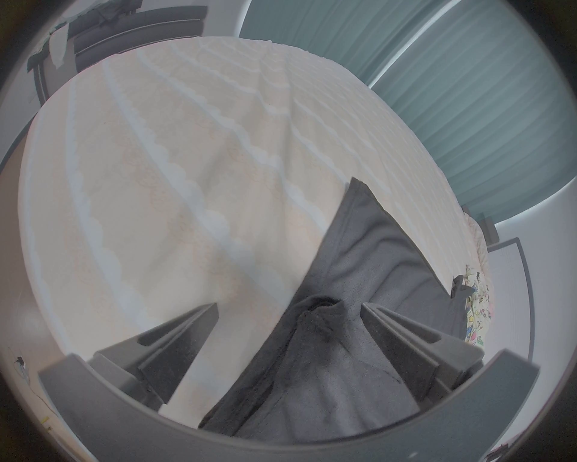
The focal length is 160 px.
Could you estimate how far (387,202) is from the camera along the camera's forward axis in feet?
0.707

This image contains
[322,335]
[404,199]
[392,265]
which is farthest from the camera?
[404,199]

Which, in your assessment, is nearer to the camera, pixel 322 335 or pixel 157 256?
pixel 157 256

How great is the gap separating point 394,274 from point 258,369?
0.554 feet

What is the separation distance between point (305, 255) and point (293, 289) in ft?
0.096

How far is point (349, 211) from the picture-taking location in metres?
0.157

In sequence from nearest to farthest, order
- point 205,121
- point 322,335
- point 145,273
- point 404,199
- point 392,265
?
1. point 145,273
2. point 322,335
3. point 205,121
4. point 392,265
5. point 404,199

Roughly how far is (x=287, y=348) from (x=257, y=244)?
7.7 centimetres

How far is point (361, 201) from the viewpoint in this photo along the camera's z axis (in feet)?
0.542

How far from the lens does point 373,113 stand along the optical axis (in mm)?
411

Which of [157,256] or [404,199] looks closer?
[157,256]

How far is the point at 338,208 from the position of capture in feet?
0.524

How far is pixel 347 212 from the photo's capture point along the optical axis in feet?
0.514

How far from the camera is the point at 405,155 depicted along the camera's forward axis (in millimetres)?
383

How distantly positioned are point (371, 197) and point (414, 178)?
30.6cm

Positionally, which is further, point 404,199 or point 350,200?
point 404,199

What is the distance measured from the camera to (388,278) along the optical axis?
0.495ft

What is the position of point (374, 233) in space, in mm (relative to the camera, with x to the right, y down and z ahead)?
(98, 3, 163)

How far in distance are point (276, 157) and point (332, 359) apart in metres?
0.184

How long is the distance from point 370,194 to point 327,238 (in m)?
0.087

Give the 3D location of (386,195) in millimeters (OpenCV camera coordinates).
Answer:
(159, -57, 223)

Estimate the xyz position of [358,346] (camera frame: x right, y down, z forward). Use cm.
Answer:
(6.1, 10.0, 11.0)

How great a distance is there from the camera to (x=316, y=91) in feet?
0.892
